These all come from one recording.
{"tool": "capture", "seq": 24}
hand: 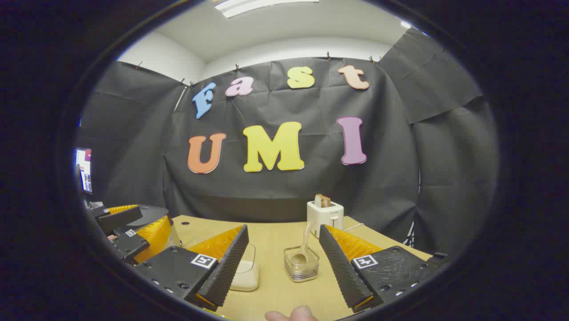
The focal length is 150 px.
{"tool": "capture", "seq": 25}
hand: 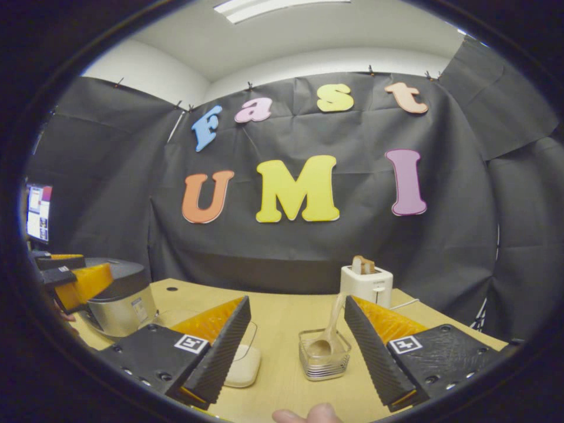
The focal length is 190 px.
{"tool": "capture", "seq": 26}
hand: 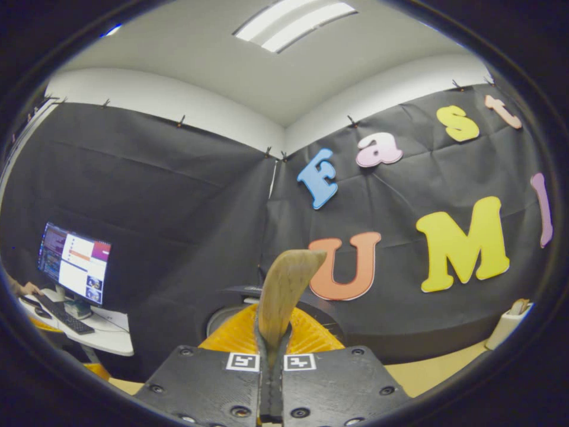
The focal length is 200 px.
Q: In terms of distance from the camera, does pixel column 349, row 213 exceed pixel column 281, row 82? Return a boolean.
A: False
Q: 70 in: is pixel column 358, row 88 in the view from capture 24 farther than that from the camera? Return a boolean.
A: False
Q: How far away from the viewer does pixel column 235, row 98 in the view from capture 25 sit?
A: 42.5 in.
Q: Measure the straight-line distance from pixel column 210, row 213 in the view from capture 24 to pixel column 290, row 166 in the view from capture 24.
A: 25.7 in.
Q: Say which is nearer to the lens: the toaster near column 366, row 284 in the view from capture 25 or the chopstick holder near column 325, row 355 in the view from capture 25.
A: The chopstick holder.
